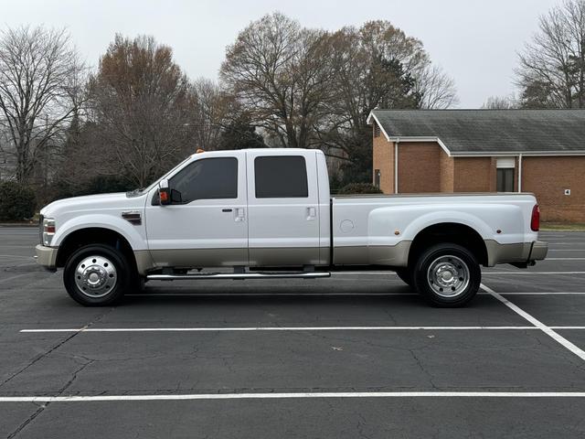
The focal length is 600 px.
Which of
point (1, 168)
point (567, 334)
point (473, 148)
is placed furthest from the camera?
point (1, 168)

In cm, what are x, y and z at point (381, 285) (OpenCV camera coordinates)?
(158, 118, 1060)

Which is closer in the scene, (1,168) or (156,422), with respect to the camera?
(156,422)

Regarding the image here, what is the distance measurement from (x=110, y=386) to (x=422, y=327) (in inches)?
152

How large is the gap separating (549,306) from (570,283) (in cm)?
259

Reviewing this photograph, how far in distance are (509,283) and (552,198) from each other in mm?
23132

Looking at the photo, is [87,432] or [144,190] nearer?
[87,432]

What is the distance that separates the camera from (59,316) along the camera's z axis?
800 cm

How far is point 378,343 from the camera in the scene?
258 inches

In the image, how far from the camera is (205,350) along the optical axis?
20.6 ft

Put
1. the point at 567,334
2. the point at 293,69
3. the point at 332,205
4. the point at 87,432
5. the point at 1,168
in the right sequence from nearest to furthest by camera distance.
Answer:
1. the point at 87,432
2. the point at 567,334
3. the point at 332,205
4. the point at 1,168
5. the point at 293,69

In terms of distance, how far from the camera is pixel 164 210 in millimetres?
8359

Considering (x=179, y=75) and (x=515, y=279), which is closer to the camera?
(x=515, y=279)

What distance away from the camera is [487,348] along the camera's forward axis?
250 inches

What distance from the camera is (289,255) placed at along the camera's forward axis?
8.41 meters

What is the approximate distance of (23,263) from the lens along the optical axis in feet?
44.9

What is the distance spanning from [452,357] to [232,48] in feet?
157

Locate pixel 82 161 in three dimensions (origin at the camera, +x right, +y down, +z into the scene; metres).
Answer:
(-14.03, -3.88, 39.91)

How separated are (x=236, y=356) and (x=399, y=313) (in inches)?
117

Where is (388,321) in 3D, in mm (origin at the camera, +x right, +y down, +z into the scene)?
(1231, 1314, 7691)

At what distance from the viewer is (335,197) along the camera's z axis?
855 cm

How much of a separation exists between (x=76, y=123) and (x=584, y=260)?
120 ft

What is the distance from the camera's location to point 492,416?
4.44 meters
